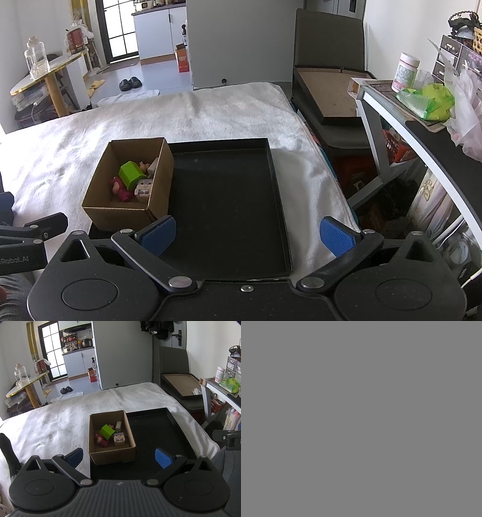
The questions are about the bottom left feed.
What's the camera's distance to pixel <200, 441>, in millimetres? Number only.
403
What's the camera's distance to the white blanket at <49, 425>, in millimetres? Number only.
595
What's the camera's distance to pixel <139, 405>, in millimetres? Number only.
663
What's the camera's distance to the cardboard box at <112, 454>, in millimetres? Number only.
335
What's the camera's distance to pixel <46, 398>, in millimetres? Number only.
1933
